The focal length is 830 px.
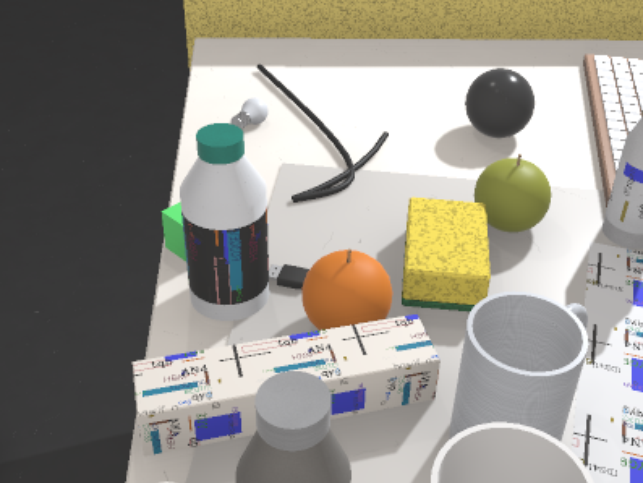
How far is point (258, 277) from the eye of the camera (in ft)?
1.90

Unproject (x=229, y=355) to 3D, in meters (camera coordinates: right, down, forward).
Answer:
(-0.056, 0.069, 0.514)

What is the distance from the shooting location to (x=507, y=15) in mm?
976

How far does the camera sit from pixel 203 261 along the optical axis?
0.56 metres

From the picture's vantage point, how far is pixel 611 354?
1.863 ft

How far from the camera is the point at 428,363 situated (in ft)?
1.68

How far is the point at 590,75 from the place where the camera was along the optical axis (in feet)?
2.89

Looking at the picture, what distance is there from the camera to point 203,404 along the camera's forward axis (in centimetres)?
48.4

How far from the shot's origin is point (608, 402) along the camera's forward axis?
533 mm

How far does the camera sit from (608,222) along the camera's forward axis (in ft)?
2.19
